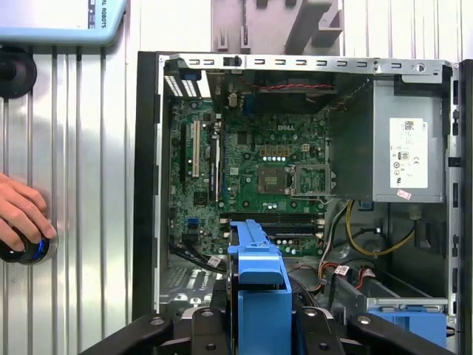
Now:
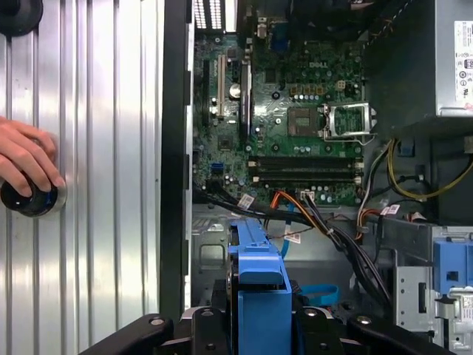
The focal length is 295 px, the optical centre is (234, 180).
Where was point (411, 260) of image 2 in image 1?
hidden
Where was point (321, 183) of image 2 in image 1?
[285, 237]
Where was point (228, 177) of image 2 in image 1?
[202, 232]
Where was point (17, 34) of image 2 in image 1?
[13, 96]
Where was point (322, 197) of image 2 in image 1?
[287, 250]
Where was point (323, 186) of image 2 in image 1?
[287, 239]
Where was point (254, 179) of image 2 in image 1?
[225, 235]
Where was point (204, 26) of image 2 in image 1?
[180, 95]
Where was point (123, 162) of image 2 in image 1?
[108, 213]
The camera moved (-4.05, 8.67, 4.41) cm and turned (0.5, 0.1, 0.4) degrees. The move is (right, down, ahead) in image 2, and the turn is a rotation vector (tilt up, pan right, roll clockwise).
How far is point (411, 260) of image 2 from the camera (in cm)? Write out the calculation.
Same point in image 1: hidden, so can't triangulate
Depth ~ 30.3 cm
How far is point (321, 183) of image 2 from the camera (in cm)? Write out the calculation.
Same point in image 1: (285, 237)
Lens distortion: small
With the camera's turn undone = (285, 237) rotated by (-0.5, -0.1, -0.4) degrees = (285, 239)
Disparity in y = 239 - 183 = 56 px
Pixels from centre = 239 - 180 = 59 px
Depth = (focal length * move down - pixels from centre * move ahead) / disparity = (295 * 8.67 - 59 * 4.41) / 56 = (2557.65 - 260.19) / 56 = 2297.46 / 56 = 41.0 cm
